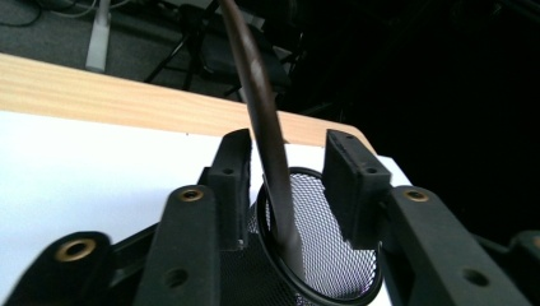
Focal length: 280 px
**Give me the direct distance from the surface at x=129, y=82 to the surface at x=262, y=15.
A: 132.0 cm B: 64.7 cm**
B

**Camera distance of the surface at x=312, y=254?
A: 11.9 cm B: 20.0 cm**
B

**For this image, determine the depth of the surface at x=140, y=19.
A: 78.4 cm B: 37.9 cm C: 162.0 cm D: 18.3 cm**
C

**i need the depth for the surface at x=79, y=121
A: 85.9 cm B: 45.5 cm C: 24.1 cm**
C

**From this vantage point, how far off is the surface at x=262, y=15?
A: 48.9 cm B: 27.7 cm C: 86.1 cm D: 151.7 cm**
C

